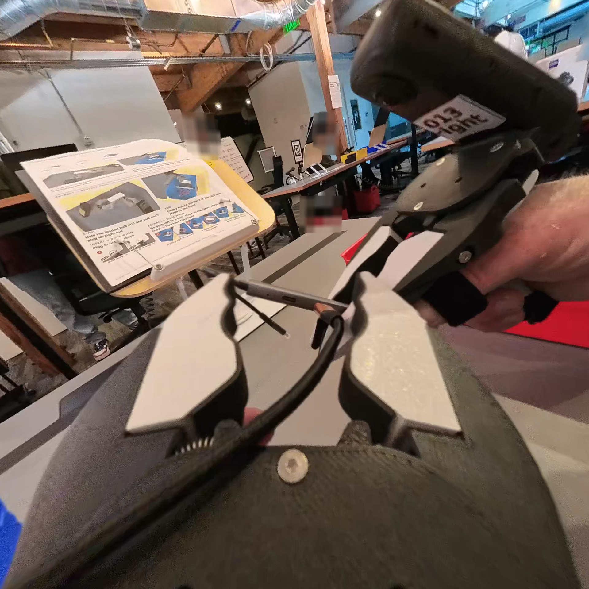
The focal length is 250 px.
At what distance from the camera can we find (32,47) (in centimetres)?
256.6

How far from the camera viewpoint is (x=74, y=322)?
2060 millimetres

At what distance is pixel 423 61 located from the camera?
10.8cm

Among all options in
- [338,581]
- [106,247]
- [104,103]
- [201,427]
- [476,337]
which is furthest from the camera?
[104,103]

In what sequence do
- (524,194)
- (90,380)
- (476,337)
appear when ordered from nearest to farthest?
(524,194), (476,337), (90,380)

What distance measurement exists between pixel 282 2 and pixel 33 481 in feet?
16.791

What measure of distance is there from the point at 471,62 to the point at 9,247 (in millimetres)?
2409

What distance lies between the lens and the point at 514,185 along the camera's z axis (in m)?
0.109

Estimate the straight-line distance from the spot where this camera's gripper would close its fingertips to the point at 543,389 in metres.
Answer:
0.267

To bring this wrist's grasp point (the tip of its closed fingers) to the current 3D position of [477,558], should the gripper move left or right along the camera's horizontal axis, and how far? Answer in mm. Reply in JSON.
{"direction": "right", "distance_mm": 28}

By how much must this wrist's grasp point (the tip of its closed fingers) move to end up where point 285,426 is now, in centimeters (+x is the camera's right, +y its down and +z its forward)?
(-1.0, 16.0, 13.8)

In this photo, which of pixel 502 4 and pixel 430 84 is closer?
pixel 430 84

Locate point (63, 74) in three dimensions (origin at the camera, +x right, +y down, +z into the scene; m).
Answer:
(-3.049, -2.915, 3.268)

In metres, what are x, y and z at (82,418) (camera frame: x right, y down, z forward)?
(-0.052, 0.031, 0.061)

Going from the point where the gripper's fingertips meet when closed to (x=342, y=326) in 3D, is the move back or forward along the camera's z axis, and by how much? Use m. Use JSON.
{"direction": "back", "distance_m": 0.023}

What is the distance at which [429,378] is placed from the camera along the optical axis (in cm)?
7.1

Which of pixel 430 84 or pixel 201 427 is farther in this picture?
pixel 430 84

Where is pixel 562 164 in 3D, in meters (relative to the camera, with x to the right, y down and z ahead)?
(1.784, -0.867, 1.645)

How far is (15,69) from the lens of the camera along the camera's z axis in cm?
299.0

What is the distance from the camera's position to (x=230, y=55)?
4.558 metres

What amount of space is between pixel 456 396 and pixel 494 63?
145 mm

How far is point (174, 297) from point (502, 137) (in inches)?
128.01

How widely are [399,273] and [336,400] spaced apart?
0.207 meters

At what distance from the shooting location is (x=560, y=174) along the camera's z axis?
1707 mm

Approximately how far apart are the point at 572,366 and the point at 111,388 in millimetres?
366

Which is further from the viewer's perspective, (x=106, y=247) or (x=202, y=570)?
(x=106, y=247)

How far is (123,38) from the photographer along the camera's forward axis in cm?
310.2
